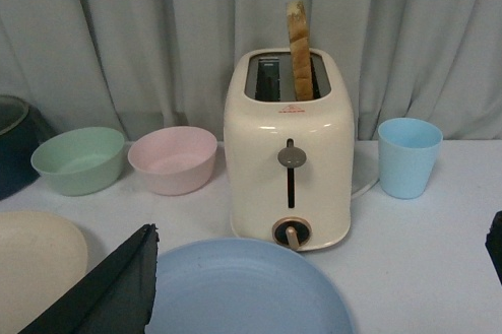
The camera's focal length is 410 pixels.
Q: In this picture, the cream plate located at (14, 262) is left of the gripper or right?
A: left
Q: In this picture, the blue cup is left of the gripper or right?
A: right
Q: In this picture, the blue plate located at (243, 306) is left of the gripper or right?
A: left
